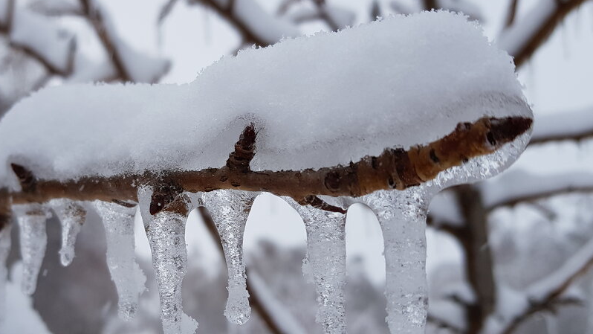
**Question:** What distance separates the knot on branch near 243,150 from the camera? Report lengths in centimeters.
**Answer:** 14.8cm

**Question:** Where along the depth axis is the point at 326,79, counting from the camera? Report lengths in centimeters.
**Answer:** 14.7cm

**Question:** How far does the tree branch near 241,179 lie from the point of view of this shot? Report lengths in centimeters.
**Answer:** 15.6cm

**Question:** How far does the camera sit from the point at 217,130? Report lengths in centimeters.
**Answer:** 15.6cm

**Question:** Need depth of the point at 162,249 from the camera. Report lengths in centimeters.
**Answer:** 19.5cm

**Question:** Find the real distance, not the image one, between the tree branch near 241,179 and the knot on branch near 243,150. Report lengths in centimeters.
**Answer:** 1.1cm

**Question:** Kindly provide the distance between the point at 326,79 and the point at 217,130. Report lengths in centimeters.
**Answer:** 3.3cm

